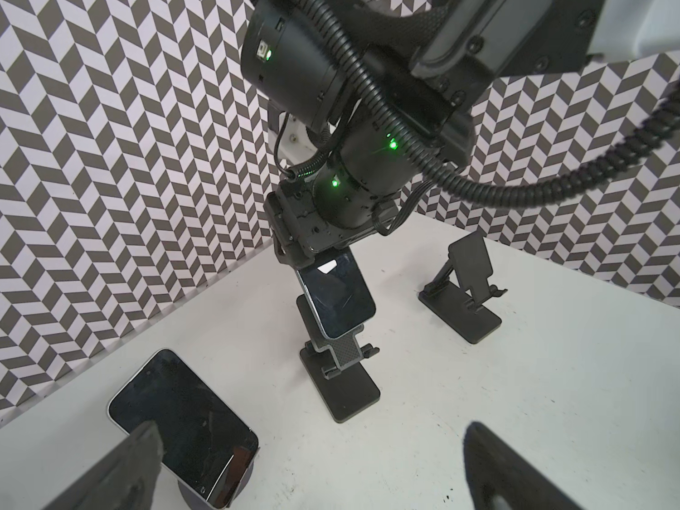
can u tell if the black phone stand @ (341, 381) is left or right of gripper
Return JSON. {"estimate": "right"}
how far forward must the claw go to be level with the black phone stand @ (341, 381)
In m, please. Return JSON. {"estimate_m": 0.233}
